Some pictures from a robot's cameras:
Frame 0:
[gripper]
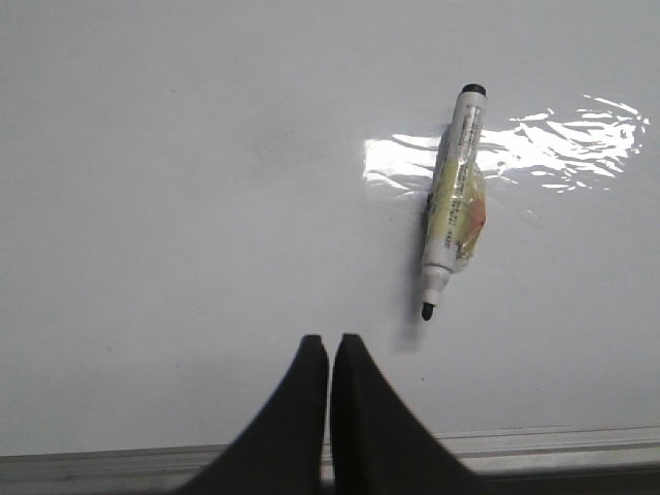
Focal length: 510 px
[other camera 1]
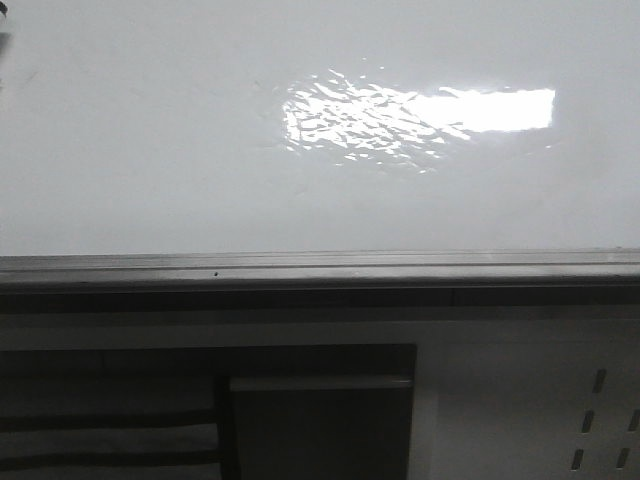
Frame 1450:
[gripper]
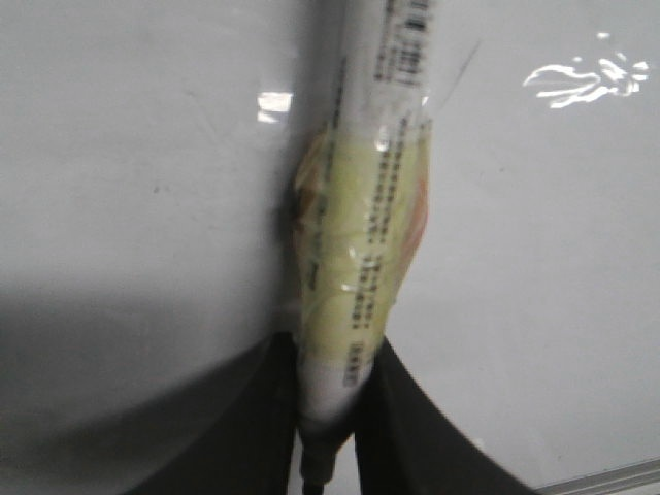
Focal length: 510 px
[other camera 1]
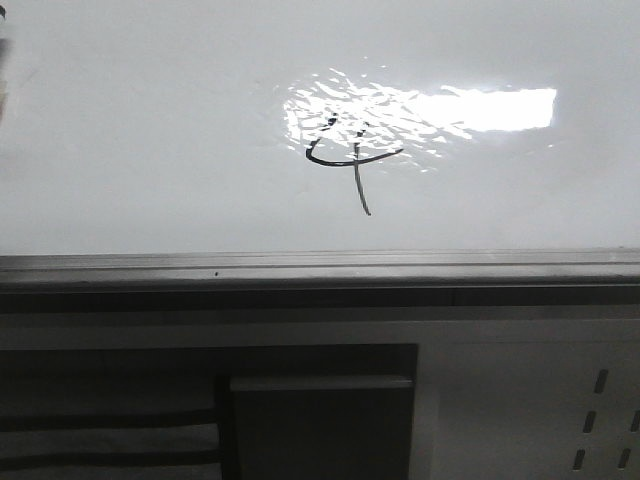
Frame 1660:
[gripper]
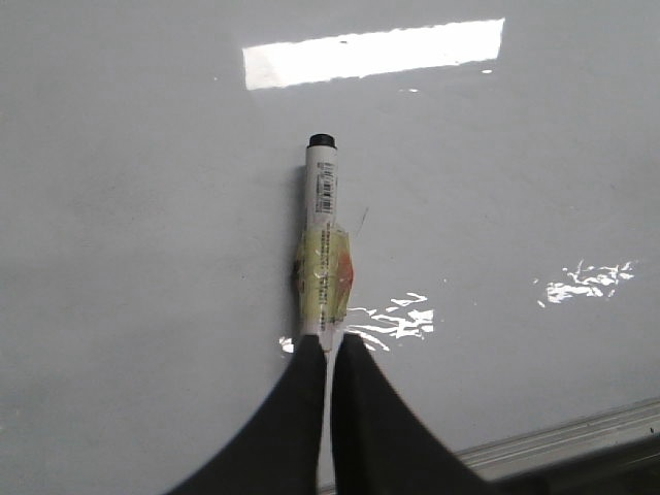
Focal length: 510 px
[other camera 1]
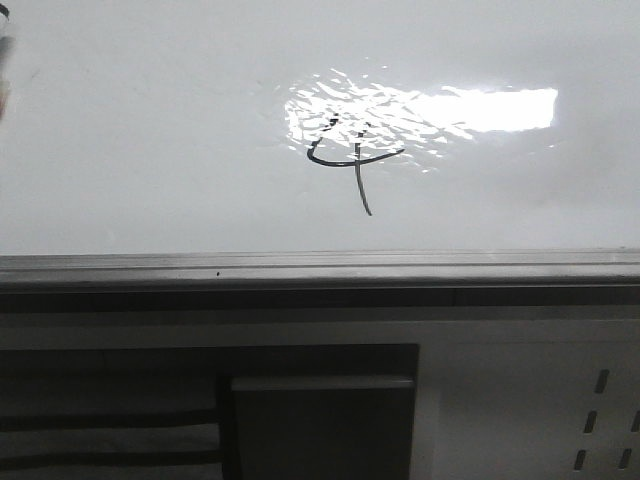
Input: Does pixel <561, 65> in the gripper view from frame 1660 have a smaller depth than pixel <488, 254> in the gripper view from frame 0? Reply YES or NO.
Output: NO
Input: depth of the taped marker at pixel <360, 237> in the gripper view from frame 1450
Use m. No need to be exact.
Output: 0.08 metres
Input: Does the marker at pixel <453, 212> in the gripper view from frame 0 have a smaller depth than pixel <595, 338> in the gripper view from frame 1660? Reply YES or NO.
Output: YES
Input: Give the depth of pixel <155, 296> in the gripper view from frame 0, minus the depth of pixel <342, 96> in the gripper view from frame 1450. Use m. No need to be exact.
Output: 0.18 metres
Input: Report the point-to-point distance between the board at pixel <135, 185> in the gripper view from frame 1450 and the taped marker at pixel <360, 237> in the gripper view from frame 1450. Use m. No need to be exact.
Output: 0.05 metres
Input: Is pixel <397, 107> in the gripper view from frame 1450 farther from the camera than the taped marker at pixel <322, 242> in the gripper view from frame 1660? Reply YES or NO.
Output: NO
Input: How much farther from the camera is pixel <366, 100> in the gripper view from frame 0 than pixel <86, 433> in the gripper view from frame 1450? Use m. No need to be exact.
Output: 0.18 metres
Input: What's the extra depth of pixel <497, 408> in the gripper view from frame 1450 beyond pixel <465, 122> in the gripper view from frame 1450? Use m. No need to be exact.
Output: 0.03 metres
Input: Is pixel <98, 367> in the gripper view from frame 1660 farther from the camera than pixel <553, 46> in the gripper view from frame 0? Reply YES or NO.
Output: NO
